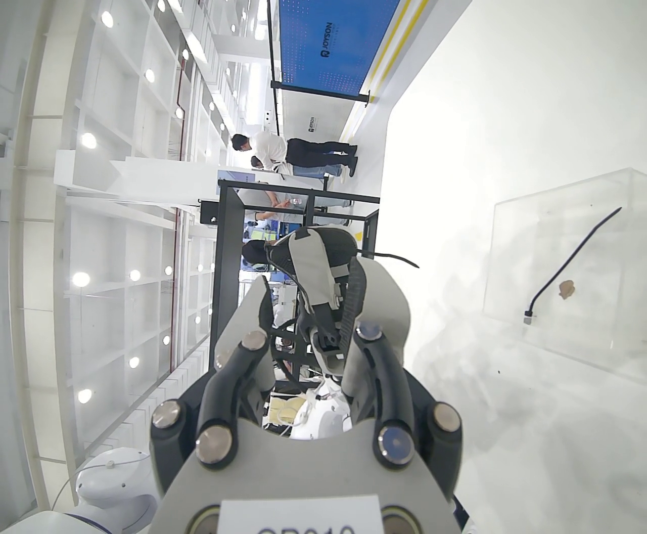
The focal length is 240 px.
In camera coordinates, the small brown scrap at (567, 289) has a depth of 0.16 meters.
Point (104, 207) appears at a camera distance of 2.99 meters.
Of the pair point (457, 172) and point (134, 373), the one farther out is point (134, 373).
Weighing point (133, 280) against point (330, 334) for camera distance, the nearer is point (330, 334).
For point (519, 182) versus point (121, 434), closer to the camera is point (519, 182).
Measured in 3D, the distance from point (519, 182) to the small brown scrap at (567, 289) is 0.10 meters.
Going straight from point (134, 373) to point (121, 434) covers 0.87 meters.
